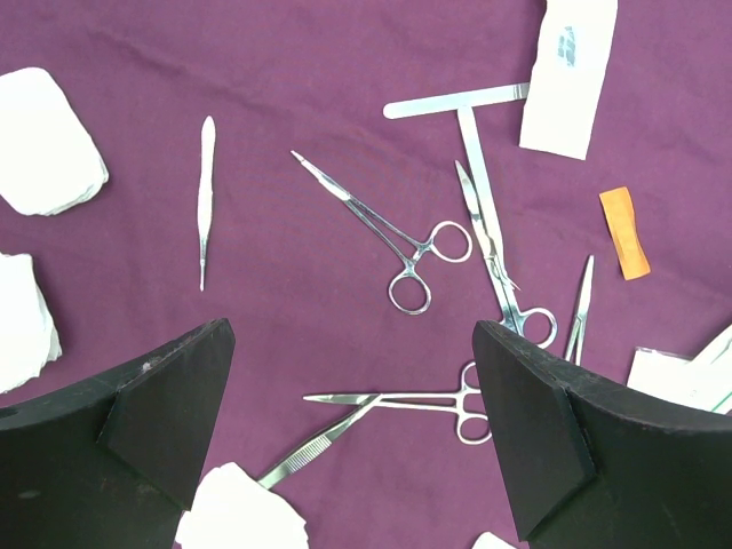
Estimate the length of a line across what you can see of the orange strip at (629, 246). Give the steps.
True size: about 6.1 cm
Edges: (613, 190), (638, 277)
Apparent size = sqrt((638 - 613)^2 + (277 - 190)^2) = 91 px
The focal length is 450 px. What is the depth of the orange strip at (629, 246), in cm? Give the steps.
Distance from the camera = focal length * true size / apparent size = 450 * 6.1 / 91 = 30.2 cm
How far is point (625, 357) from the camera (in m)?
0.30
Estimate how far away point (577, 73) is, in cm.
27.4
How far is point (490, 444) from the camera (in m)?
0.30
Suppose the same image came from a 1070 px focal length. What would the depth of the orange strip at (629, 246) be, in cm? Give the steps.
Distance from the camera = focal length * true size / apparent size = 1070 * 6.1 / 91 = 71.7 cm
